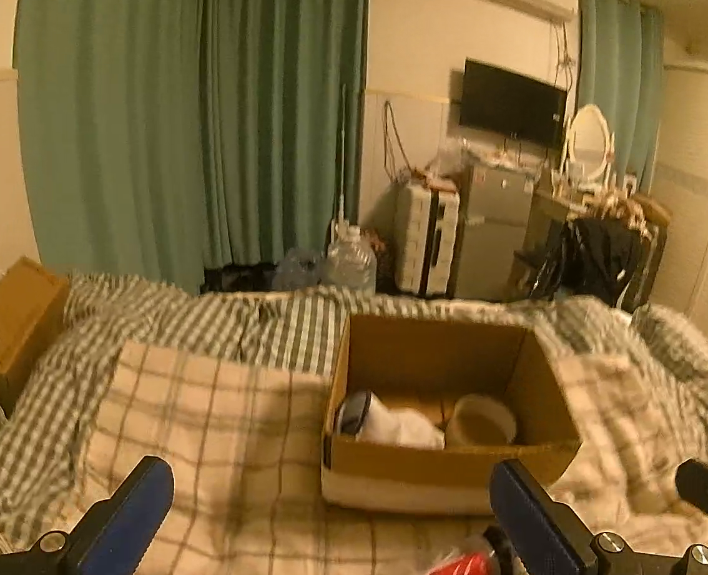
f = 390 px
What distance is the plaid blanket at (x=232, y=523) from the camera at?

11.8 in

